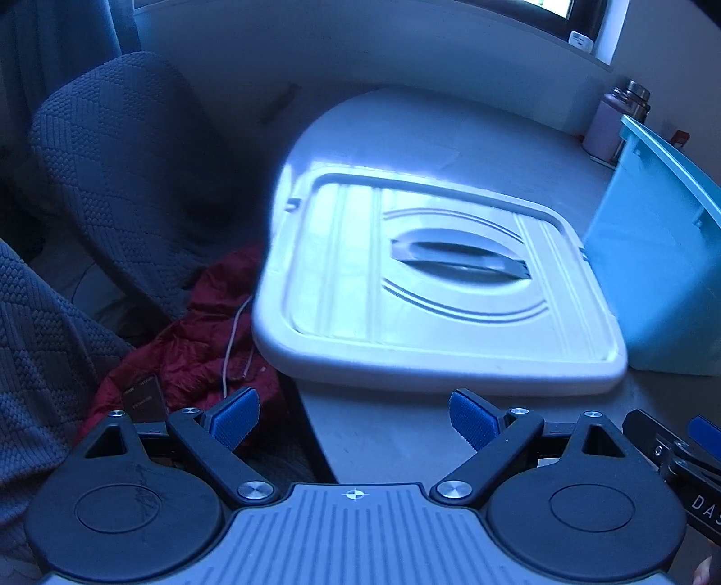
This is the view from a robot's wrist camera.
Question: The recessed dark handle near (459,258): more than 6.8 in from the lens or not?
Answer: yes

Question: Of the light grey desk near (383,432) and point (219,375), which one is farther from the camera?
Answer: point (219,375)

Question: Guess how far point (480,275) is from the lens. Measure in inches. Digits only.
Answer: 10.5

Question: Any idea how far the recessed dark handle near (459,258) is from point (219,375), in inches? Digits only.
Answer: 14.0

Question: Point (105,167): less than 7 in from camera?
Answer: no

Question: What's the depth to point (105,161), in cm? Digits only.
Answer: 40.1

